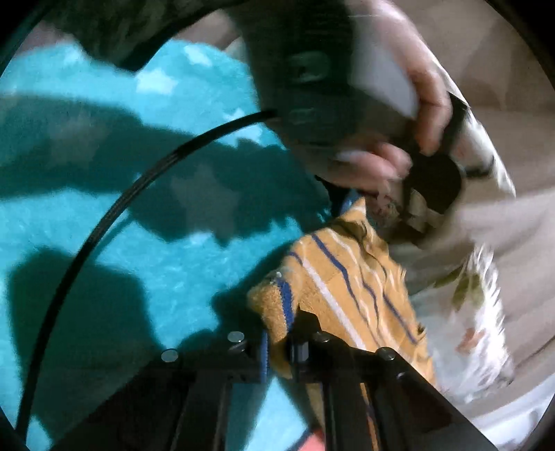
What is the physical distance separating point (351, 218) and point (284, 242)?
90 millimetres

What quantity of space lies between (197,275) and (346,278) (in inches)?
4.23

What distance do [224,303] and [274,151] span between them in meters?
0.136

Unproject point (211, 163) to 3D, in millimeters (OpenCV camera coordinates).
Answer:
(-39, -45, 121)

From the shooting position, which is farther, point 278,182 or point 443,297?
point 443,297

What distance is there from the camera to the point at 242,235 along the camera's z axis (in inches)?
4.59

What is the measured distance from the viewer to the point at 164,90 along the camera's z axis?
0.371 ft

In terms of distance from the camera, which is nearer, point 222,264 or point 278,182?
point 222,264

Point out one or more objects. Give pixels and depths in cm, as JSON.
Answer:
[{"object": "hem", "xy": [273, 305], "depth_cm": 9.1}]

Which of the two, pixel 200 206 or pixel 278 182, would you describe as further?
pixel 278 182

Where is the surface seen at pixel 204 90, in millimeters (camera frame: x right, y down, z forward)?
(-60, -125, 143)

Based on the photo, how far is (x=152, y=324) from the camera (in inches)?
2.65

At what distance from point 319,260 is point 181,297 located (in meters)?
0.089

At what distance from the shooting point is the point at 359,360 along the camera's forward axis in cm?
6.9

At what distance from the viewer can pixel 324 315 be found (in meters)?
0.122

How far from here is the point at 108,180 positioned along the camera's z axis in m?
0.072

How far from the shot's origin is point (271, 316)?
90 mm

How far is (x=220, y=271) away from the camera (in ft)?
0.323
